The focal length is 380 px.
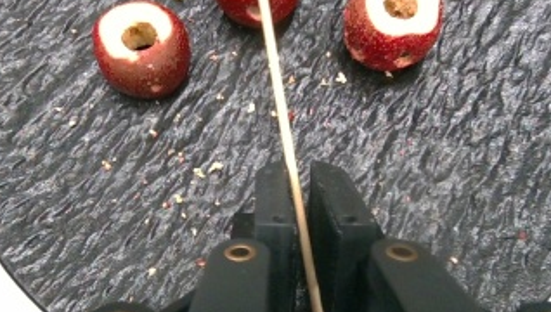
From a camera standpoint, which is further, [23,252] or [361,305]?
[23,252]

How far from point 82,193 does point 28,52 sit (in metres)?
0.052

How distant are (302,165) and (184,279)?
4.9 cm

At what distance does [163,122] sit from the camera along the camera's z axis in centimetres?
12.2

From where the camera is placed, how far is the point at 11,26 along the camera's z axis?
120mm

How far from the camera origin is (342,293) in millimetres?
75

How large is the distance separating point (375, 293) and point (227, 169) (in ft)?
0.210

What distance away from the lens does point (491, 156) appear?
119 mm

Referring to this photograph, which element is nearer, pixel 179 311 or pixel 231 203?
pixel 179 311

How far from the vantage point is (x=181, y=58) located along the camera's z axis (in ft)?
0.384

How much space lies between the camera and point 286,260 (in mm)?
74

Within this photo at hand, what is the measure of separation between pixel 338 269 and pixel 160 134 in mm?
74

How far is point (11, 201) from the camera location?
0.335 ft

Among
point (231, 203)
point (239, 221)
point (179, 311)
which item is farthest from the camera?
point (231, 203)

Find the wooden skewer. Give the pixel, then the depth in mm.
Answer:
(283,120), 122 mm

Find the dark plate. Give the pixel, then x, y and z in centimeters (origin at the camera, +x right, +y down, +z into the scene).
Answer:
(498,163), at (6.8, 0.2, 11.7)

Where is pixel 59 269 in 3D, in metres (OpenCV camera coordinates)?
(-0.059, 0.031, 0.098)

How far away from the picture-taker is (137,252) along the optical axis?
0.104 m

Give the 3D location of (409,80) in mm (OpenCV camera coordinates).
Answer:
(45, -25, 130)
